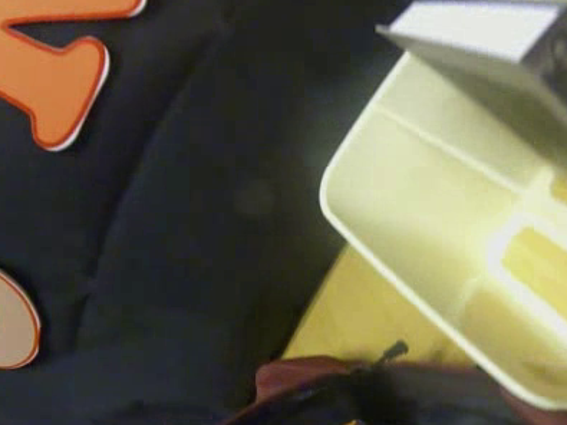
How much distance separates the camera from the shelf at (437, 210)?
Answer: 14.0 inches.
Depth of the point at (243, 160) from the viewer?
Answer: 20.2 inches.
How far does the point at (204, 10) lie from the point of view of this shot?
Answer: 16.0 inches.
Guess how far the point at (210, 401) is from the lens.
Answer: 26.7 inches.
